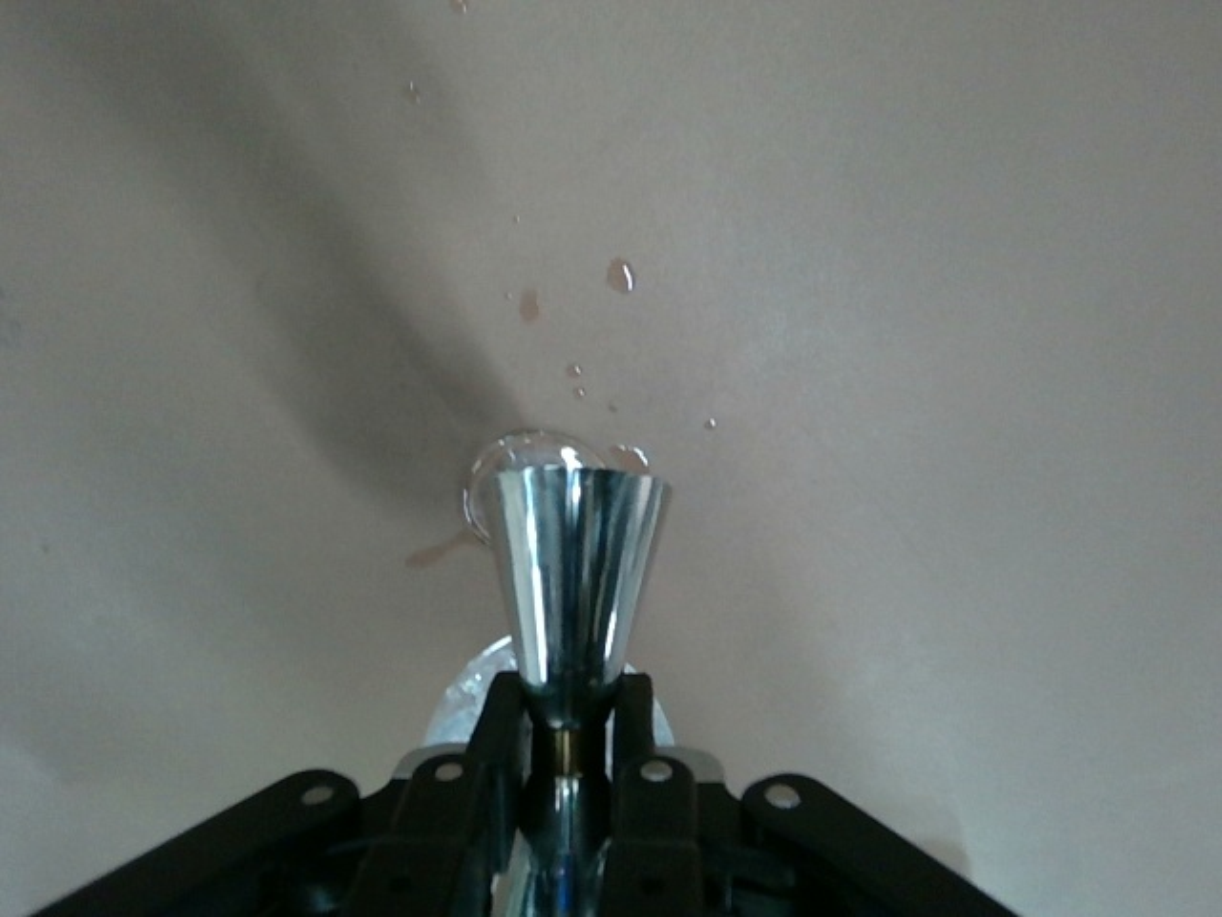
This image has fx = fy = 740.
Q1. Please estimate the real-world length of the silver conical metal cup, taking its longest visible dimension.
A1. 4.6 centimeters

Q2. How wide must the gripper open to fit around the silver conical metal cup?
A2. 2.7 centimeters

